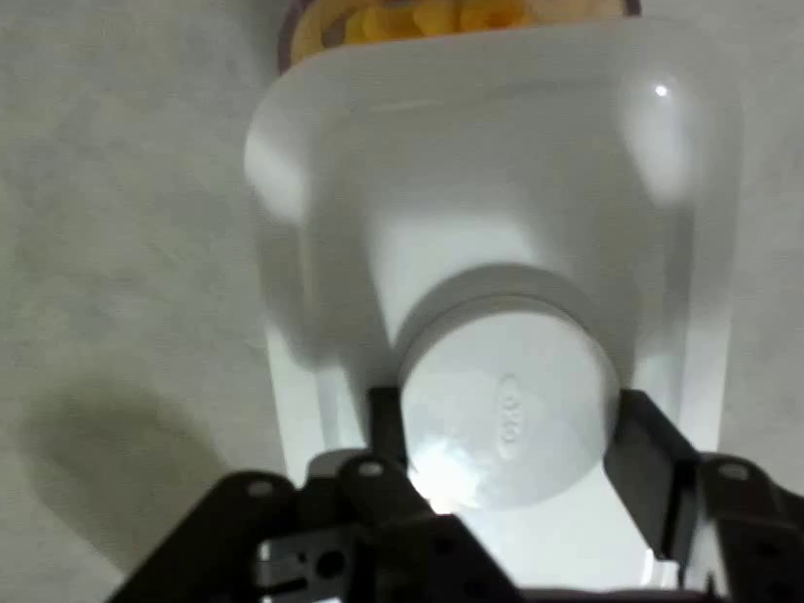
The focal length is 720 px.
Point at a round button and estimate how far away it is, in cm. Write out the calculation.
Position in the image: (509, 374)
Endpoints: (499, 295), (523, 505)
Size in the image = √((523 − 499)² + (505 − 295)²) = 211 px
Actual size ≈ 4.9 cm
Distance = focal length × actual size ÷ size in the image = 720 × 4.9 ÷ 211 = 16.7 cm
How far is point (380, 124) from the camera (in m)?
0.147
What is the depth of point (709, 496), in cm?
11.8
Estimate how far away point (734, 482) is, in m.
0.122
